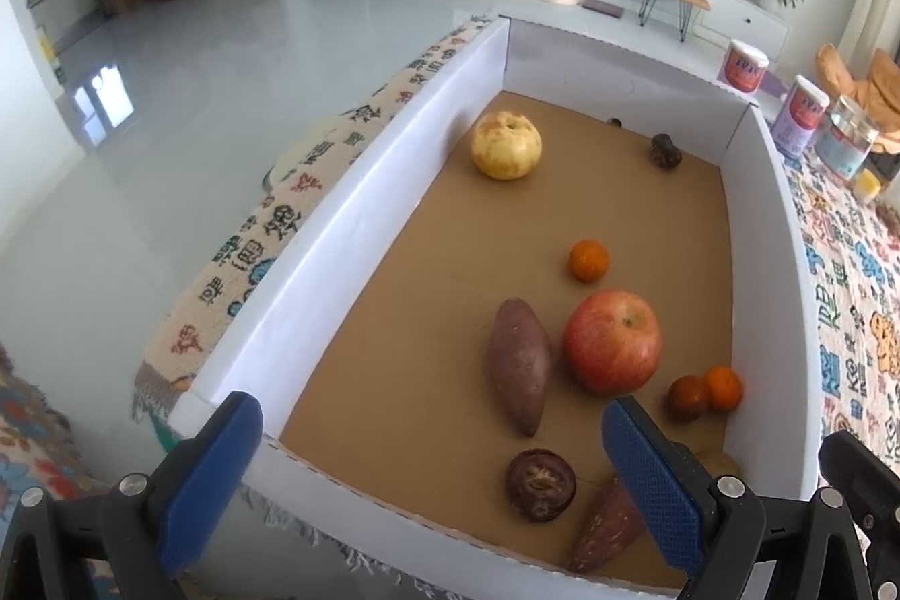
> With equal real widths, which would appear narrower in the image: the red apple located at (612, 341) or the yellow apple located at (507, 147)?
the yellow apple
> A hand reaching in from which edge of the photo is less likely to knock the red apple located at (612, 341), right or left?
left
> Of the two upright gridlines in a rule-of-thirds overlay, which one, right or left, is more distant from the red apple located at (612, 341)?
left
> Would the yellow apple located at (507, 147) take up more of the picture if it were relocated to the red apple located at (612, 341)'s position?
yes
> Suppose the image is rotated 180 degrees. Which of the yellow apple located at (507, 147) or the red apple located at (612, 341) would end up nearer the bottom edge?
the yellow apple
